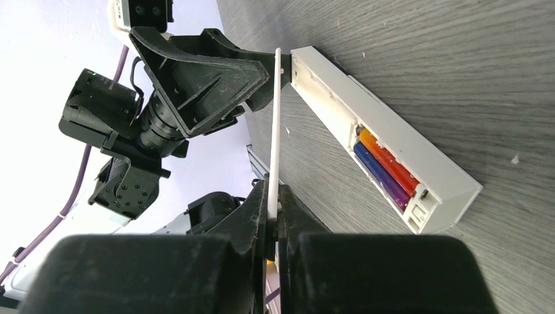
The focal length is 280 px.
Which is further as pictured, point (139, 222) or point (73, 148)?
point (139, 222)

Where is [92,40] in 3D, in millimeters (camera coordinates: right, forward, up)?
(-399, 598, 252)

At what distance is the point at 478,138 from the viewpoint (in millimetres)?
109

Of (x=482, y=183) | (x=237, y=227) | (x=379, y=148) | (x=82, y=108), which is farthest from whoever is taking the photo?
(x=82, y=108)

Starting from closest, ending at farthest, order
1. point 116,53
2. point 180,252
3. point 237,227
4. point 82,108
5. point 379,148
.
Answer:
point 180,252 < point 237,227 < point 379,148 < point 82,108 < point 116,53

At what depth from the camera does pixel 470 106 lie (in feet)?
0.355

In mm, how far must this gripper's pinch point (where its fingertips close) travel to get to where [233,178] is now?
633

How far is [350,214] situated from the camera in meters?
0.244

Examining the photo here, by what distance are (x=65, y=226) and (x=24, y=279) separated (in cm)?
8.5

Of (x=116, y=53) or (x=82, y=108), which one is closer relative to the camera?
(x=82, y=108)

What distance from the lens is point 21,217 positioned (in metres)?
0.637

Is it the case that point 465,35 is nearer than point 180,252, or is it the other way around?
point 180,252

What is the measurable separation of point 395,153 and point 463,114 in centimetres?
3.0

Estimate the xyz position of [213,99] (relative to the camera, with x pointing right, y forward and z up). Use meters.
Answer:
(-0.053, 0.230, 0.048)

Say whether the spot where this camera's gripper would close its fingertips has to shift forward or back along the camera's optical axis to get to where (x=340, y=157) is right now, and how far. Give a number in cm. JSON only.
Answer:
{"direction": "forward", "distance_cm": 8.3}

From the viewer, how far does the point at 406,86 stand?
13.8 centimetres

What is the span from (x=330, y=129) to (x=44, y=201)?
2.444ft

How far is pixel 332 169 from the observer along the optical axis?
254mm

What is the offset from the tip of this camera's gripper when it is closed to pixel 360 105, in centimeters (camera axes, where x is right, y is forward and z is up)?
(4.7, 0.3, 4.5)

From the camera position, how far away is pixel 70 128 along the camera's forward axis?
292mm

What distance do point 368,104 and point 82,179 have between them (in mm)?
357

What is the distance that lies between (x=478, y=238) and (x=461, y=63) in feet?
0.245

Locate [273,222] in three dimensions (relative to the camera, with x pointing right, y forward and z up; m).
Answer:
(-0.002, 0.099, -0.022)

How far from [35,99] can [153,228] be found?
1.266 feet

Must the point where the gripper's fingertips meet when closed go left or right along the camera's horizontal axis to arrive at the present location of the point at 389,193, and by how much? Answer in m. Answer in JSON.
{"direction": "right", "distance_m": 0.056}

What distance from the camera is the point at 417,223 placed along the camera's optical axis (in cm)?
12.2

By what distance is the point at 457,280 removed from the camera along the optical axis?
31 millimetres
